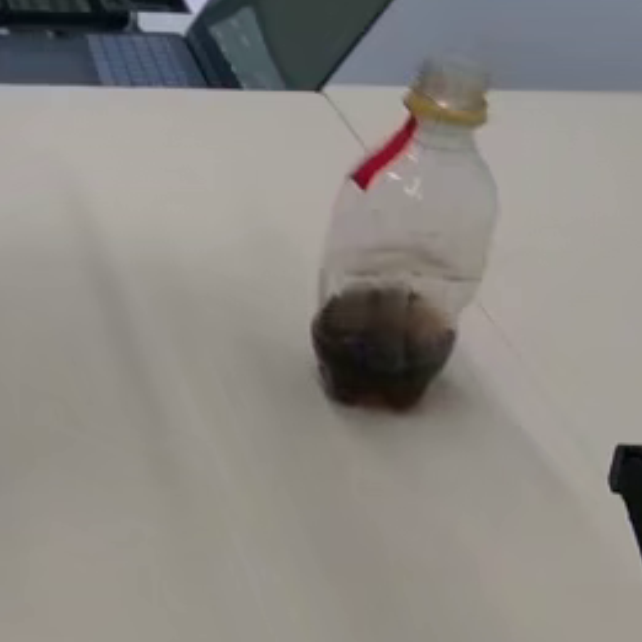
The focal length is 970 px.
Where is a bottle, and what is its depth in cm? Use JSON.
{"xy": [404, 264], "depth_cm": 39.4}
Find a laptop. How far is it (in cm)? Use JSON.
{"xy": [259, 8], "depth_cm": 101.1}
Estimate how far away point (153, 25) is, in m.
1.138
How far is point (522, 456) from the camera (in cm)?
42.9
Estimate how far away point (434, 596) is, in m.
0.363
